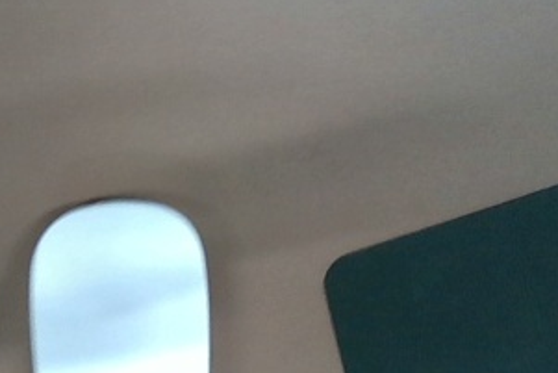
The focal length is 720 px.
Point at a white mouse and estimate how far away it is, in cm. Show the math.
Pixel: (117, 268)
Edges: (32, 342), (208, 342)
Apparent size = 208 - 32 = 176 px
Real size ≈ 6.0 cm
Depth = focal length × real size / apparent size = 720 × 6.0 / 176 = 24.5 cm
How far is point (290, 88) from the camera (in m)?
0.242
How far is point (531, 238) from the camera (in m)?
0.276
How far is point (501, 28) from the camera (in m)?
0.246
